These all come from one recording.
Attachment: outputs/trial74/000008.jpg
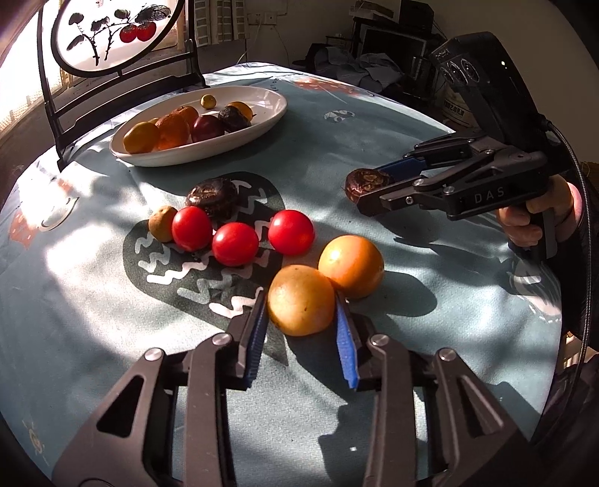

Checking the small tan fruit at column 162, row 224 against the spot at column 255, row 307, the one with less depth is the spot at column 255, row 307.
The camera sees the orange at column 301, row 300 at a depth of 4.0 inches.
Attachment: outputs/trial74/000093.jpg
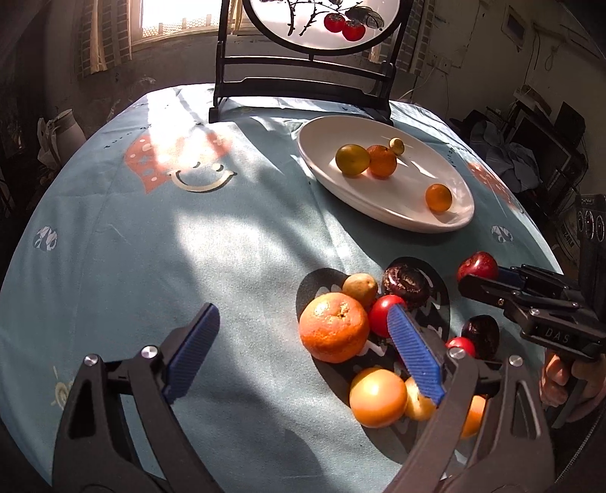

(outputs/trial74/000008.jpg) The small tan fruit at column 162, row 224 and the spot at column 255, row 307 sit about 4.0 inches from each other.
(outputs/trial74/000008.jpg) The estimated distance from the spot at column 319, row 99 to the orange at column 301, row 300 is 14.1 inches.
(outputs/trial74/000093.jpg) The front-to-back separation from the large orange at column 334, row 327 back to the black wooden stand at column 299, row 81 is 10.1 inches.
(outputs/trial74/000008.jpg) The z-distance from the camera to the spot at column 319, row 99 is 13.5 inches.
